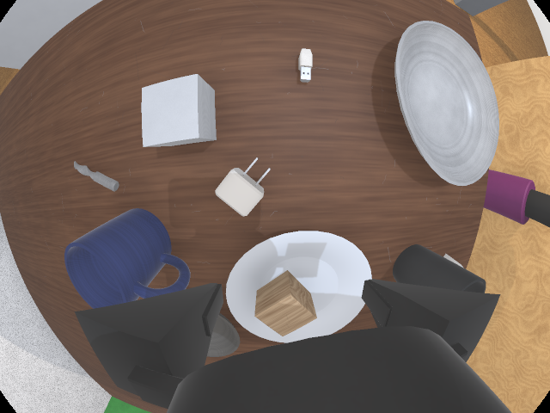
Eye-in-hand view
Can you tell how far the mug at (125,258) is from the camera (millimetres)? 120 millimetres
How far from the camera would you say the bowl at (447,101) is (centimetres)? 15.0 centimetres
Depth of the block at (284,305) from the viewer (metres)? 0.159 metres
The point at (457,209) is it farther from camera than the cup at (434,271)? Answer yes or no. Yes
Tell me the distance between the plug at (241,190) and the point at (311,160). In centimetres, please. 6.6 centimetres
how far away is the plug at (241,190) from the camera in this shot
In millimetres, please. 152 millimetres
